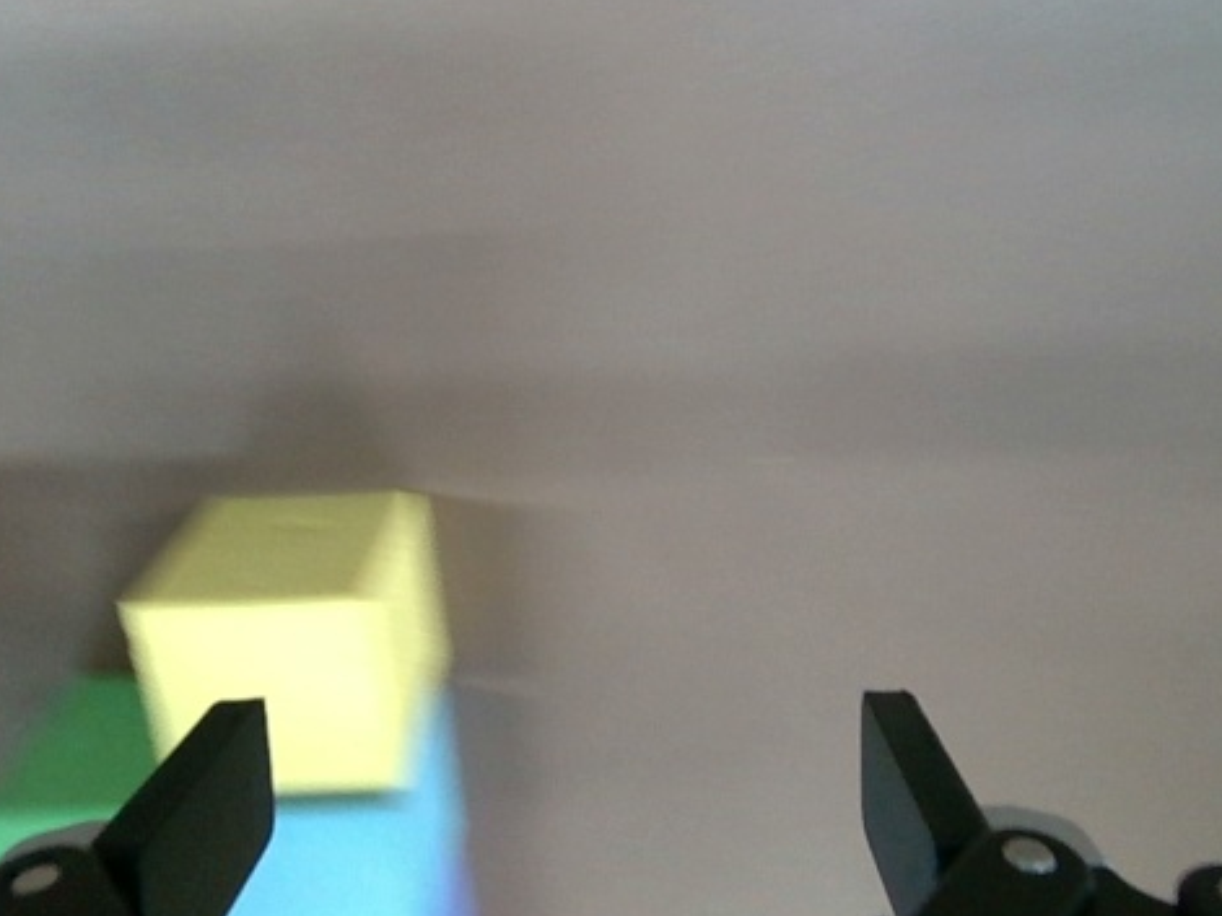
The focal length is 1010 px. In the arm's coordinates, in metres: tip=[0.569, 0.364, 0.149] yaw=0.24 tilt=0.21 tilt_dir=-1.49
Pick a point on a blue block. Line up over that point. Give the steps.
Blue block: pixel (354, 875)
Where the gripper would land: (609, 390)
Gap right in the picture ≈ -0.073 m
Gap up in the picture ≈ -0.125 m
Picture right, in the arm's axes = (cos(yaw), sin(yaw)) = (cos(0.24), sin(0.24)) = (0.971, 0.238)
Picture up, in the arm's axes = (-sin(yaw), cos(yaw)) = (-0.238, 0.971)
Move = gap right · picture right + gap up · picture up = -0.073 · (0.971, 0.238) + (-0.125) · (-0.238, 0.971) = (-0.041, -0.139) m
Target = tip + move = (0.569, 0.364) + (-0.041, -0.139) = (0.528, 0.225) m
Length of the move = √((-0.041)² + (-0.139)²) = 0.145 m
Lined up before the move (within 0.02 m)? 0.145 ≥ 0.02, so no
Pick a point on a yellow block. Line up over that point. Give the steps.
Yellow block: pixel (302, 603)
Where the gripper would land: (609, 390)
Gap right in the picture ≈ -0.078 m
Gap up in the picture ≈ -0.036 m
Picture right, in the arm's axes = (cos(yaw), sin(yaw)) = (cos(0.24), sin(0.24)) = (0.971, 0.238)
Picture up, in the arm's axes = (-sin(yaw), cos(yaw)) = (-0.238, 0.971)
Move = gap right · picture right + gap up · picture up = -0.078 · (0.971, 0.238) + (-0.036) · (-0.238, 0.971) = (-0.067, -0.054) m
Target = tip + move = (0.569, 0.364) + (-0.067, -0.054) = (0.502, 0.310) m
Length of the move = √((-0.067)² + (-0.054)²) = 0.086 m
Lined up before the move (within 0.02 m)? 0.086 ≥ 0.02, so no
